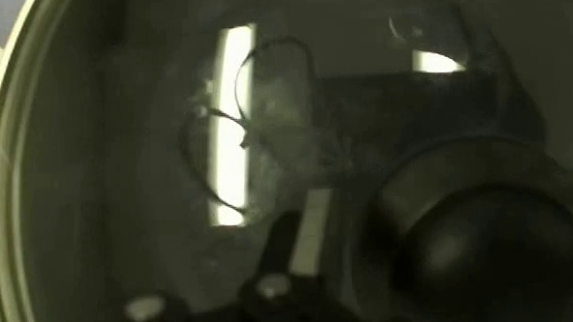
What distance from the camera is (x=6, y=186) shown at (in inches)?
7.87

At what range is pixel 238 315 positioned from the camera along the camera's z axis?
11.6cm

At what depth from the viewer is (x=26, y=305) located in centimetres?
20.5

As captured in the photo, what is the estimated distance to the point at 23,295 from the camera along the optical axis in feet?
0.67

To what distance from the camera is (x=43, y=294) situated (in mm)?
209

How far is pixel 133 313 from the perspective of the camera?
0.11m

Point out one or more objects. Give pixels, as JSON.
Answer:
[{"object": "dark knob", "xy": [500, 260]}]
